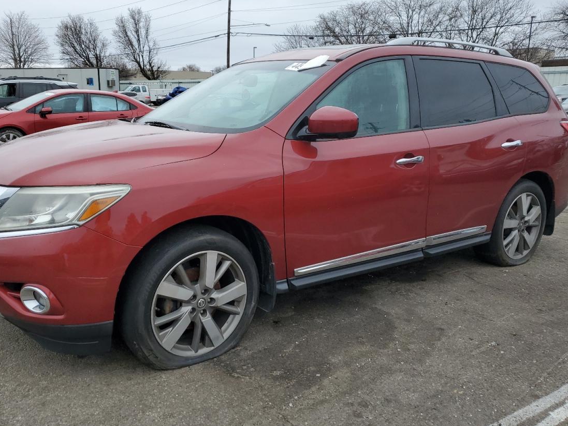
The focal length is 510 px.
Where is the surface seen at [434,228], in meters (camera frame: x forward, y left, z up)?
(3.65, -1.07, -0.11)

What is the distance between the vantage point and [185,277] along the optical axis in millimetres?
2574

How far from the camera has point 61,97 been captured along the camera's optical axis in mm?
10338

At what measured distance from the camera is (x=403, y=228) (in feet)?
11.3

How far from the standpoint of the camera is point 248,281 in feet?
9.21

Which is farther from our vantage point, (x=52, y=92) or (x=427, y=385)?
(x=52, y=92)

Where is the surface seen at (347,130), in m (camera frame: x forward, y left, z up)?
(2.82, -0.35, 0.45)

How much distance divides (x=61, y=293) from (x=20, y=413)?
58cm

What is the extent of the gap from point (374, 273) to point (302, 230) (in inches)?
59.7

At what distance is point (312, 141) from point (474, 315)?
1674mm

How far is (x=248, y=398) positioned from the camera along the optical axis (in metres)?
2.45

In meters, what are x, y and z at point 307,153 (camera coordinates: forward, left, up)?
(2.92, -0.13, 0.34)

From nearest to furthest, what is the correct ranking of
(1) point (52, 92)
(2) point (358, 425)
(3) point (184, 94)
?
1. (2) point (358, 425)
2. (3) point (184, 94)
3. (1) point (52, 92)

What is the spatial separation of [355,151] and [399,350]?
47.2 inches

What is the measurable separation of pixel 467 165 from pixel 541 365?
1.47 m

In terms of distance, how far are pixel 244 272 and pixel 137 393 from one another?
0.81 m

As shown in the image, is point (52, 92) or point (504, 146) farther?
point (52, 92)

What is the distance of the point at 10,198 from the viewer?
2.29 meters

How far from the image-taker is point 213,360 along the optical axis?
9.13ft

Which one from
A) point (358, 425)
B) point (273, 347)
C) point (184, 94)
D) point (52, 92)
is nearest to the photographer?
point (358, 425)

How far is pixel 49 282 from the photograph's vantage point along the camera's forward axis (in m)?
2.23

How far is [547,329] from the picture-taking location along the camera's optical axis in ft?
10.9

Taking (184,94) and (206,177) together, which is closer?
(206,177)
